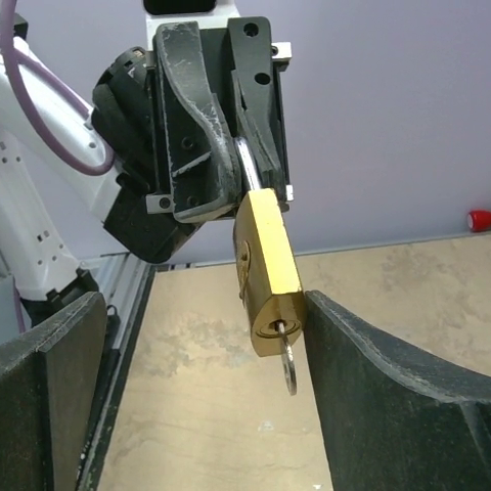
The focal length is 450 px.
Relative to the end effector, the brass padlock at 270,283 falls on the right.
